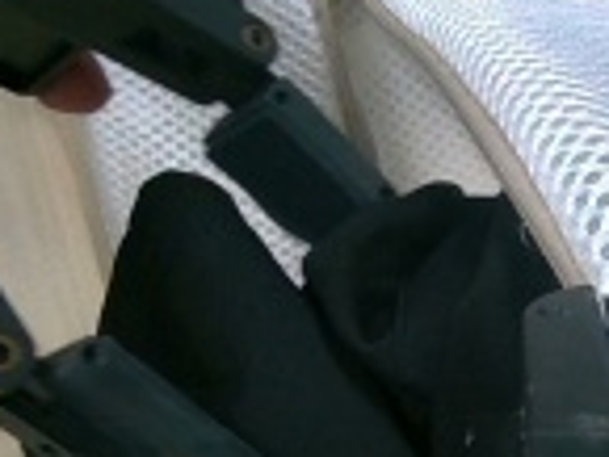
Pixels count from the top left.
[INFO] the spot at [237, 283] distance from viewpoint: 17.8 cm
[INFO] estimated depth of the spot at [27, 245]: 28.2 cm
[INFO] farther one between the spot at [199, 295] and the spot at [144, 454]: The spot at [199, 295]
